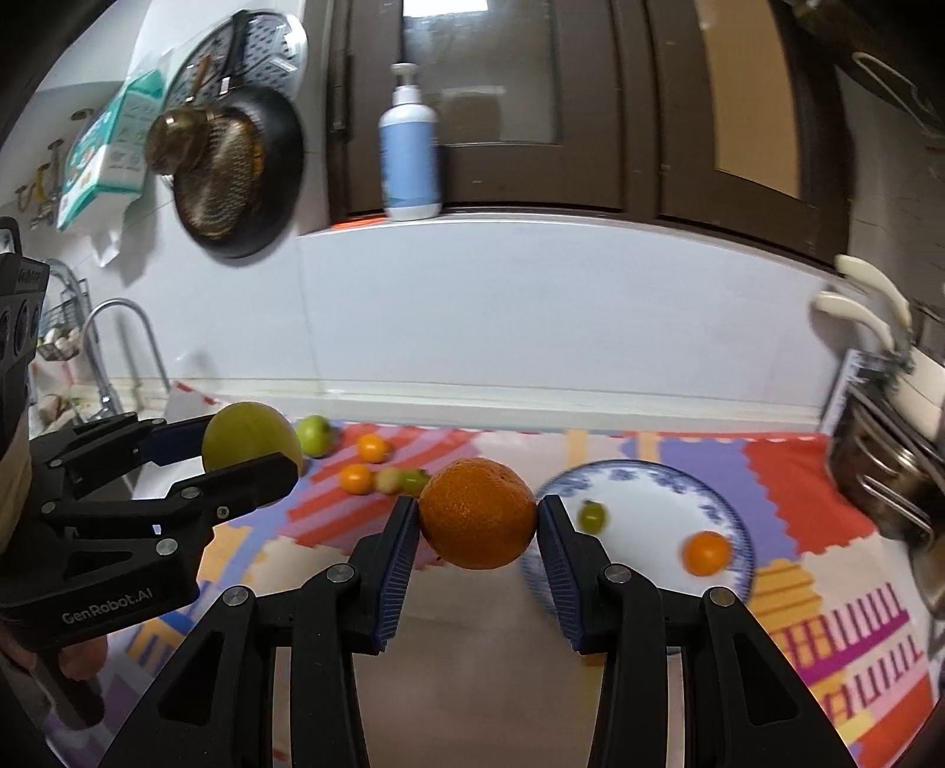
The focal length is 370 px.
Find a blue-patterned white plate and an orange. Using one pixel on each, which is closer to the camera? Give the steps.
Blue-patterned white plate: at (657, 505), depth ≈ 31.0 cm
Orange: at (477, 507), depth ≈ 9.9 cm
Compare the depths: 9.9 < 31.0
Closer: orange
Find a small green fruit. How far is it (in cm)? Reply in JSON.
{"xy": [316, 436], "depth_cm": 37.4}
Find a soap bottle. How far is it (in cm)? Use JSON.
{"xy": [408, 126], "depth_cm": 27.7}
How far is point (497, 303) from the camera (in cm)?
36.0
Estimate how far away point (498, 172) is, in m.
0.346
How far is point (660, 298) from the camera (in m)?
0.330
